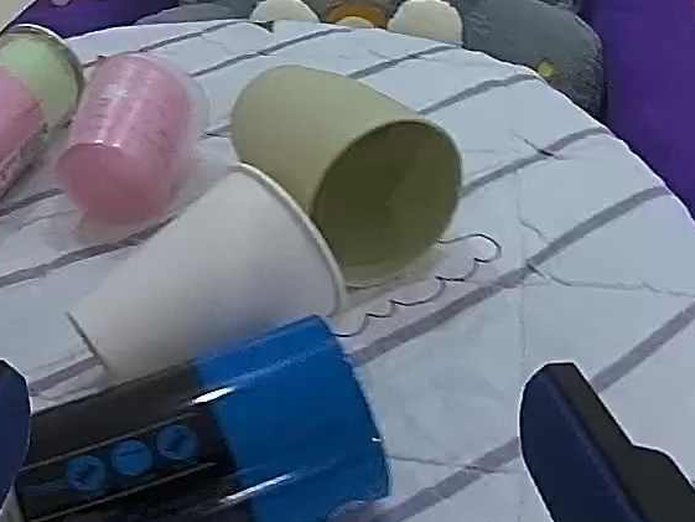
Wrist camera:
(1) Were both items moved onto the same ray from the camera without changing their distances, which would be the occluder, the pink cup at (131,145) or the blue-and-black can at (240,448)?
Solution: the blue-and-black can
(2) If the camera swivels sideways, in which direction, left or right, is the white paper cup at (240,263) lost before it is ever centred?
Solution: right
(3) If every pixel's x is replaced by image width minus x, does the pink cup at (131,145) then sit to the left or right of the blue-and-black can at (240,448)?
Solution: right
(4) In pixel coordinates, is x of the pink cup at (131,145) minus x of the green cup at (323,128) positive or negative?
Solution: negative
(5) Assuming they are the same real size, which would fill more of this camera's frame, the blue-and-black can at (240,448) or the pink cup at (131,145)?
Solution: the blue-and-black can
(6) Tapping the blue-and-black can at (240,448) on its left edge sends it which way, toward the centre or away from the centre of the image?
Solution: toward the centre
